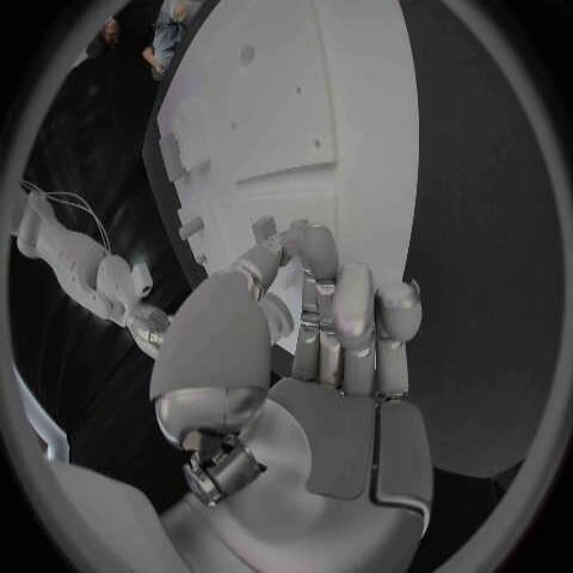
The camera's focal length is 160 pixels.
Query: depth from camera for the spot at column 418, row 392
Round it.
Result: 14 cm.
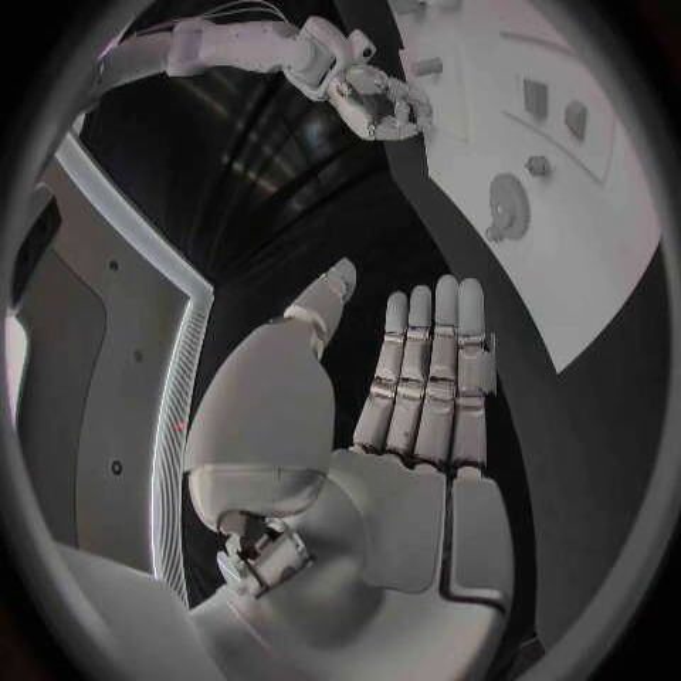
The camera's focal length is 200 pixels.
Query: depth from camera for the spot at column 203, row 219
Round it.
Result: 120 cm.
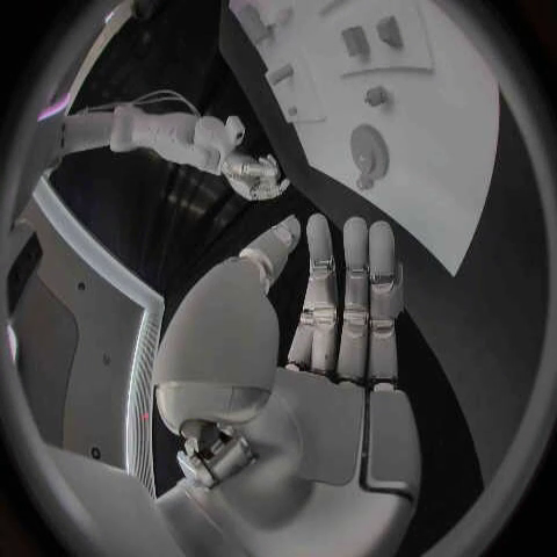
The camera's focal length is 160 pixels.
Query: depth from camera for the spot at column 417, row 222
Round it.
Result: 15 cm.
